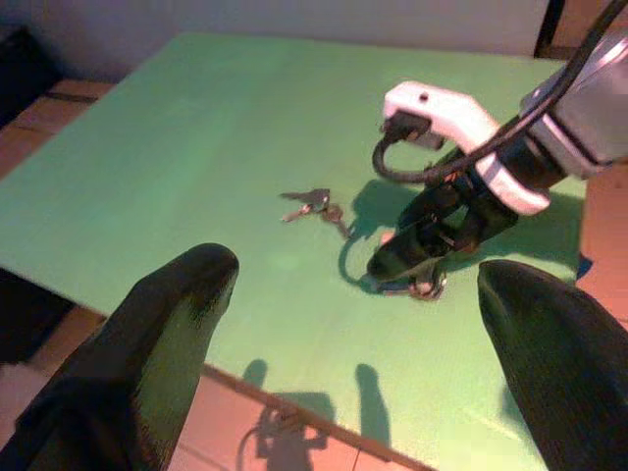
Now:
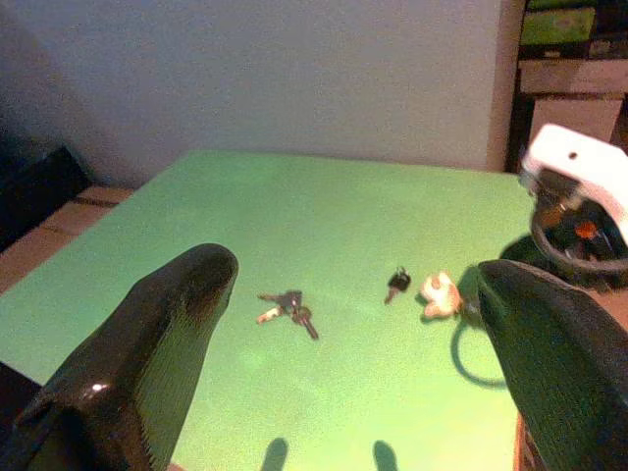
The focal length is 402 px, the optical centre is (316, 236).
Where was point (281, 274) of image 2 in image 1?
[305, 170]
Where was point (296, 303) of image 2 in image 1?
[326, 200]
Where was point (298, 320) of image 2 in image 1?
[329, 218]
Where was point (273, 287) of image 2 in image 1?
[297, 185]
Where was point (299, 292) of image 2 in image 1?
[327, 190]
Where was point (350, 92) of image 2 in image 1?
out of view
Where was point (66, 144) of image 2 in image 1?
[26, 25]
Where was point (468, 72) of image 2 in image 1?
out of view
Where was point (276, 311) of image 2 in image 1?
[303, 209]
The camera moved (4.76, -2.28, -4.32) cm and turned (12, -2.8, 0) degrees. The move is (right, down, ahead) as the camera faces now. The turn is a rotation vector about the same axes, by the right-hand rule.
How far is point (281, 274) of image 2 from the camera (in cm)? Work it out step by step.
Match in image 1: (305, 170)
Lens distortion: small
Without the rotation = (305, 170) rotated by (-12, 2.8, 0) degrees = (325, 255)
Shift in x = 325 - 281 = 44 px
Pixels from centre = 325 - 316 = 9 px
Depth = (focal length · move right - pixels from centre · move ahead) / shift = (402 · 4.76 - 9 · (-4.32)) / 44 = (1913.52 - (-38.88)) / 44 = 1952.4 / 44 = 44.4 cm
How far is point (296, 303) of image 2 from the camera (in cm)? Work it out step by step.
Match in image 1: (326, 200)
Lens distortion: small
Without the rotation = (326, 200) rotated by (-12, 2.8, 0) degrees = (346, 285)
Shift in x = 346 - 296 = 50 px
Pixels from centre = 346 - 316 = 30 px
Depth = (focal length · move right - pixels from centre · move ahead) / shift = (402 · 4.76 - 30 · (-4.32)) / 50 = (1913.52 - (-129.6)) / 50 = 2043.12 / 50 = 40.9 cm
